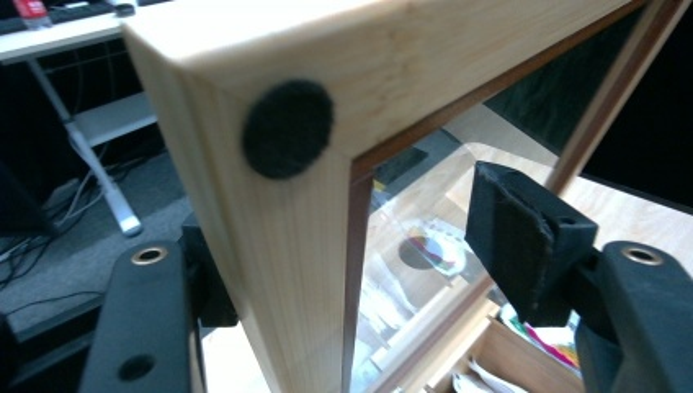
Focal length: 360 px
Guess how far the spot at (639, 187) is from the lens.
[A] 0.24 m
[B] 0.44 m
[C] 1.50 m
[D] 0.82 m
B
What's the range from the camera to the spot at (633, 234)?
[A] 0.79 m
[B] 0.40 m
B
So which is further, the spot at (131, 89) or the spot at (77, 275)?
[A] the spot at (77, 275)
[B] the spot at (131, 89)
B
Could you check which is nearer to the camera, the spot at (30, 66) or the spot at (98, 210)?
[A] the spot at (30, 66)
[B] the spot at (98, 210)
A
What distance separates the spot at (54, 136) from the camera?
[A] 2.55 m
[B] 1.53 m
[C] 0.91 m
B
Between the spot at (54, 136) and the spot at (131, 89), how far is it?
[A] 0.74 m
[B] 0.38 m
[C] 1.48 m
B
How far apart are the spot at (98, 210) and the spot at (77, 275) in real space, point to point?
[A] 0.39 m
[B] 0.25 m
A
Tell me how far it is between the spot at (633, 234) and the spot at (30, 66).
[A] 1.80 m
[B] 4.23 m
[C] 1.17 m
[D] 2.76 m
A
